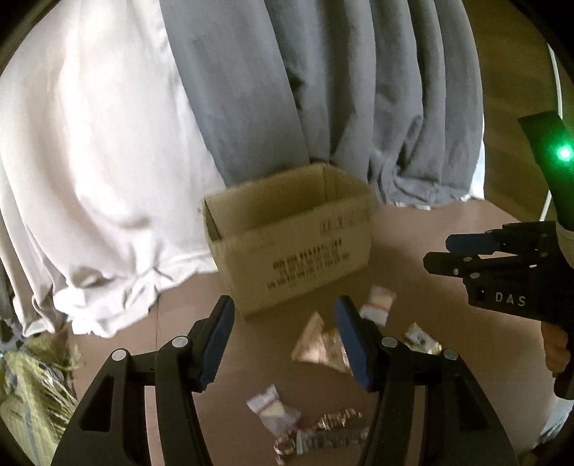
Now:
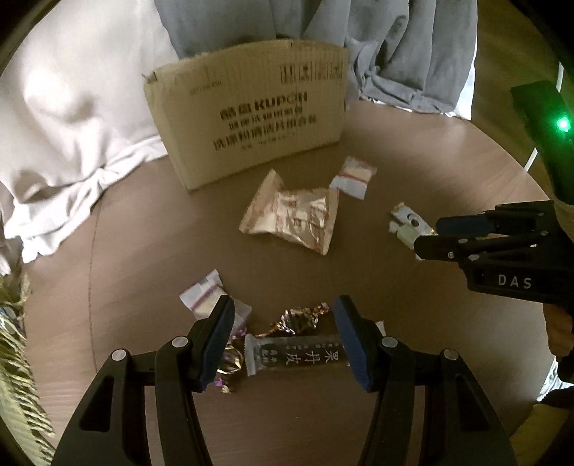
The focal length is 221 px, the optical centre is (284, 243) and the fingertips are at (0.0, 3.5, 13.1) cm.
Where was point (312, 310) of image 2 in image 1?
[342, 414]
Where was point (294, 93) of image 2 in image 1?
[331, 241]
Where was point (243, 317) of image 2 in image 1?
[294, 418]
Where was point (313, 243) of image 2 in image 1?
[345, 368]
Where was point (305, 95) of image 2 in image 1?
[339, 240]
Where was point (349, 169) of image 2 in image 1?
[374, 298]
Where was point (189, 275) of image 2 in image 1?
[252, 387]
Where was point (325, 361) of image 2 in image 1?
[349, 444]
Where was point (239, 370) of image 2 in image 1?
[292, 452]
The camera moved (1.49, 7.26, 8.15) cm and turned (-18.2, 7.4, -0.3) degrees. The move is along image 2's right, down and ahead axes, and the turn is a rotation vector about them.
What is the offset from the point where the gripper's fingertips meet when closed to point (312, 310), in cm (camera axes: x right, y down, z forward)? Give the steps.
Match in image 1: (342, 414)
Lens distortion: too large to triangulate
Depth by eye: about 16.2 cm
Right of the camera: about 2.1 cm
Down from the camera: about 5.1 cm
From the fingertips = (right, down, depth) - fingertips = (2.1, 5.1, 16.2) - (0.0, 3.5, 13.1) = (2.1, 1.6, 3.1) cm
Between the fingers? no
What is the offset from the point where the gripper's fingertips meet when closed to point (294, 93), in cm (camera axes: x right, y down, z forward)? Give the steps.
Match in image 1: (331, 241)
Lens distortion: too large to triangulate
Depth by eye: about 20.6 cm
Right of the camera: about 1.2 cm
Down from the camera: about -16.9 cm
From the fingertips = (right, down, depth) - fingertips = (1.2, -16.9, 20.6) - (0.0, 3.5, 13.1) = (1.2, -20.4, 7.5) cm
Between the fingers? no
